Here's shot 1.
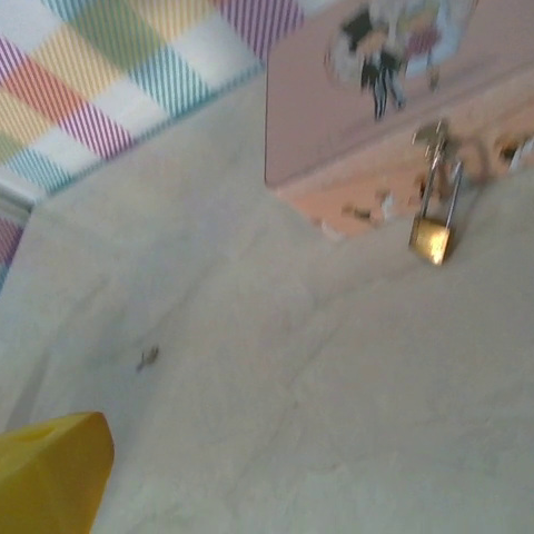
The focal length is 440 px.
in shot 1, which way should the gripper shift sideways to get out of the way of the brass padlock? Left.
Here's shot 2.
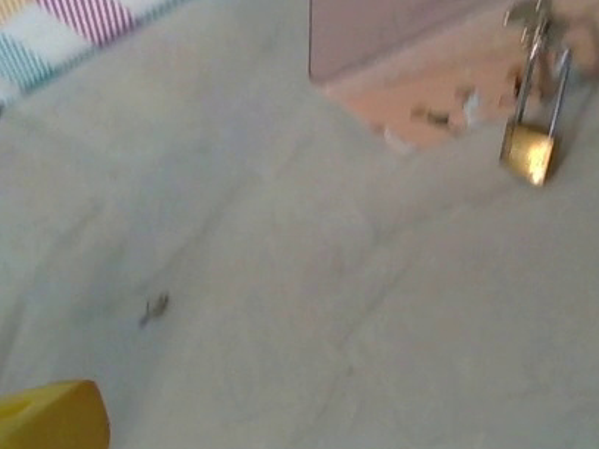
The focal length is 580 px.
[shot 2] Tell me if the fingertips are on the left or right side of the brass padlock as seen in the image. Left.
